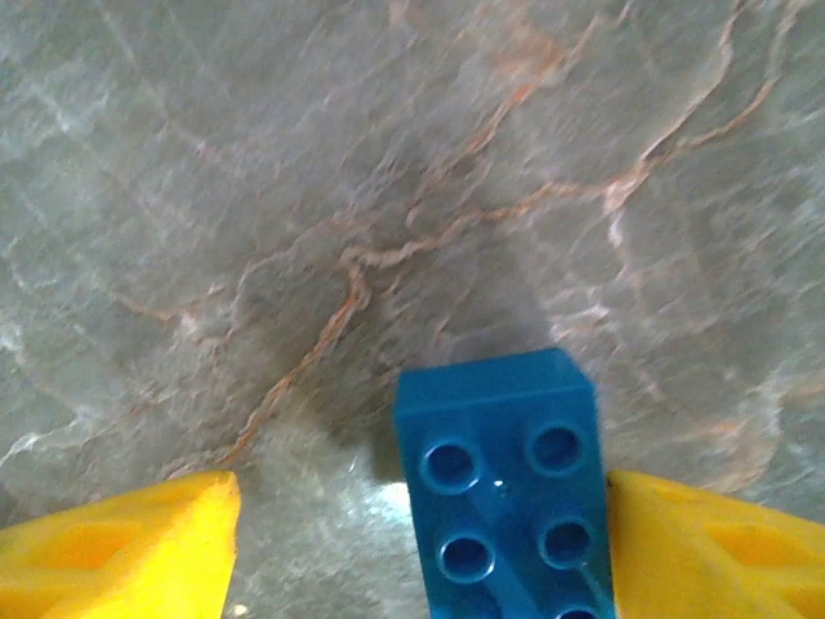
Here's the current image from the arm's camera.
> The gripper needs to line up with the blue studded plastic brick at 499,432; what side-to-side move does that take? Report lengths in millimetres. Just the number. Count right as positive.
12
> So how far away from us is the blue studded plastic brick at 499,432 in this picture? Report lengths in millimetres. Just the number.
79
